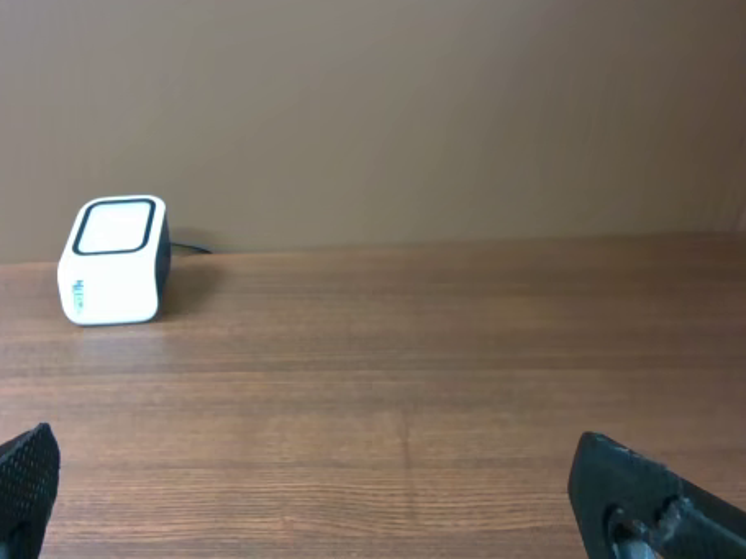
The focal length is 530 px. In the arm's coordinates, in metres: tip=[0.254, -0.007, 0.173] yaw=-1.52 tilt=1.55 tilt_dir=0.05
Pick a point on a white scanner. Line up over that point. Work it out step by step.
White scanner: at (113, 261)
Spot straight below the gripper: below the image
Gap right in the image ≈ -0.188 m
Gap up in the image ≈ 0.362 m
Image right, in the arm's axes = (cos(yaw), sin(yaw)) = (cos(-1.52), sin(-1.52)) = (0.051, -0.999)
Image up, in the arm's axes = (-sin(yaw), cos(yaw)) = (0.999, 0.051)
Move = gap right × image right + gap up × image up = -0.188 × (0.051, -0.999) + 0.362 × (0.999, 0.051) = (0.352, 0.206) m
New position = tip + move = (0.254, -0.007) + (0.352, 0.206) = (0.606, 0.199) m
Distance to move = √(0.352² + 0.206²) = 0.408 m
Lined up before the move (within 0.02 m)? 0.408 ≥ 0.02, so no
